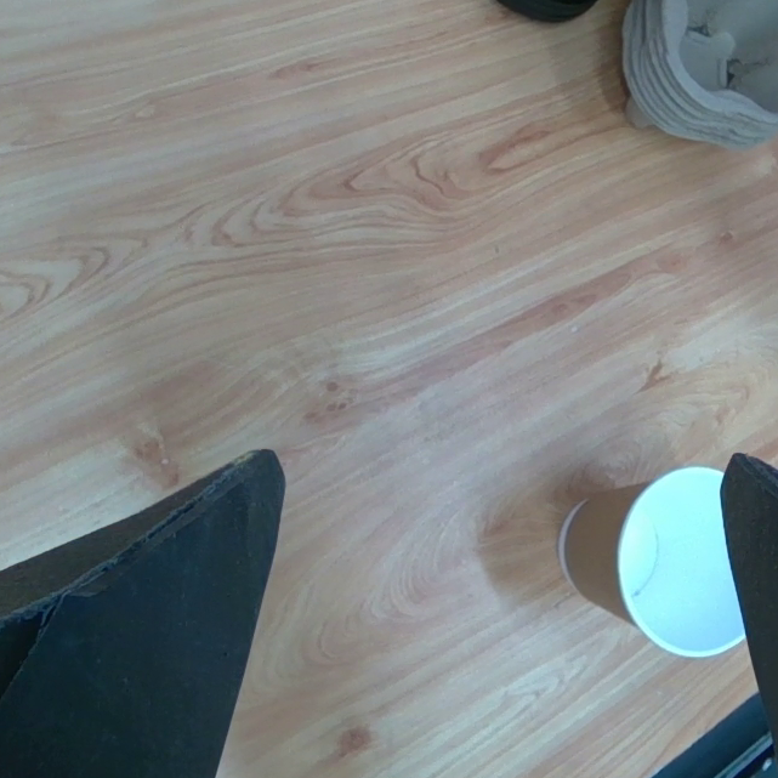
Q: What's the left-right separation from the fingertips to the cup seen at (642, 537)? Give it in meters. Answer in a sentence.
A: Lining my fingers up with the cup seen at (642, 537) takes a sideways move of 0.07 m to the right.
